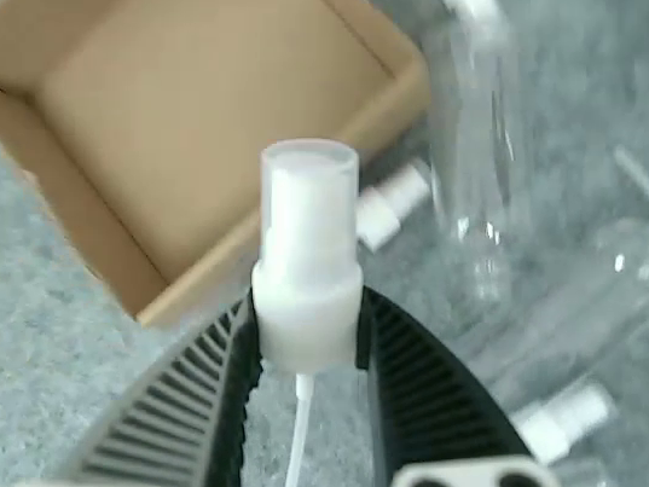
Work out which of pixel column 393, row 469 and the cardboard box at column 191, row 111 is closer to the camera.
Pixel column 393, row 469 is closer to the camera.
